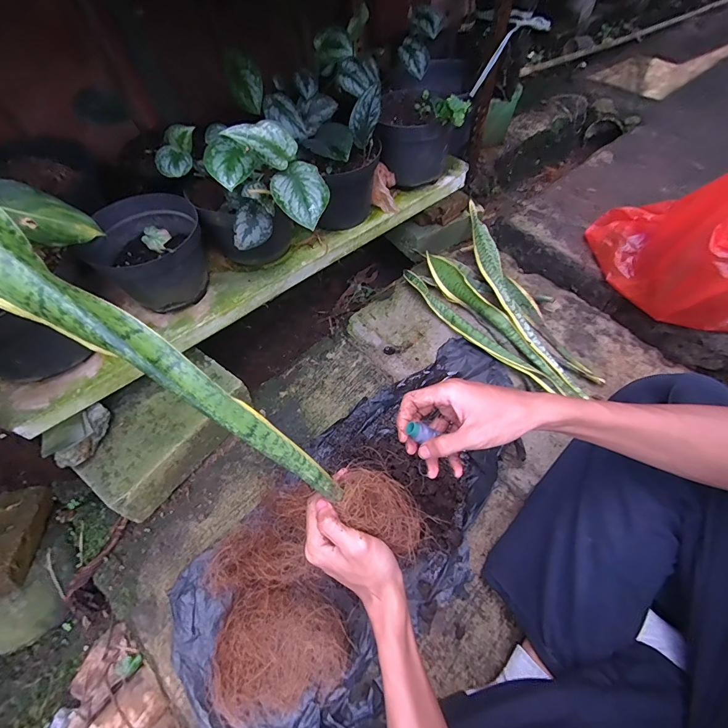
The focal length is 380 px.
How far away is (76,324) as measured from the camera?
22.6cm

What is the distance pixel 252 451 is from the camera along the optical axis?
65.6 cm

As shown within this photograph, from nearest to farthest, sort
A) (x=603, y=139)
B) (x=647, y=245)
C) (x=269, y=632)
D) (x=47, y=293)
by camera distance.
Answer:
(x=47, y=293), (x=269, y=632), (x=647, y=245), (x=603, y=139)

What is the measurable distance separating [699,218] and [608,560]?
596 millimetres

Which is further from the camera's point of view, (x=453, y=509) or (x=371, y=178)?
(x=371, y=178)

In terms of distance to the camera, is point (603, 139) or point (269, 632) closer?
point (269, 632)

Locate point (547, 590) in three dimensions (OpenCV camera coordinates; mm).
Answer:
(224, 276, 459)

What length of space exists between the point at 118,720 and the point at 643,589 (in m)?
0.660

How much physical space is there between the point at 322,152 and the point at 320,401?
0.432m

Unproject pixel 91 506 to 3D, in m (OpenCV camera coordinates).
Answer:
(-0.458, 0.239, 0.630)

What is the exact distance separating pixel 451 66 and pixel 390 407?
1.074m

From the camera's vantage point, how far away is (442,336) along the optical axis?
0.783 meters

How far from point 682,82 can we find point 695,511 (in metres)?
1.814

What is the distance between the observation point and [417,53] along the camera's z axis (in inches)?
30.44

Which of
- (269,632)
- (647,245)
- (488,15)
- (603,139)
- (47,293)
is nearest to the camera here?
(47,293)

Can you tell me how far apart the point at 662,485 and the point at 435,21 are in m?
0.881

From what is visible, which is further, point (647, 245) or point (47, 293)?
point (647, 245)

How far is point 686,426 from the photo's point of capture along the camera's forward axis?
339mm

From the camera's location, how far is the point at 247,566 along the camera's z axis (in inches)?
19.47

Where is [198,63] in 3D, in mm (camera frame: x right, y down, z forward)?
(-357, -647, 810)

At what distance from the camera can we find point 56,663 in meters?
0.572

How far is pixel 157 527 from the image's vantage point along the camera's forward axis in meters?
0.596

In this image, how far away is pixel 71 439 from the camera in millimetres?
547
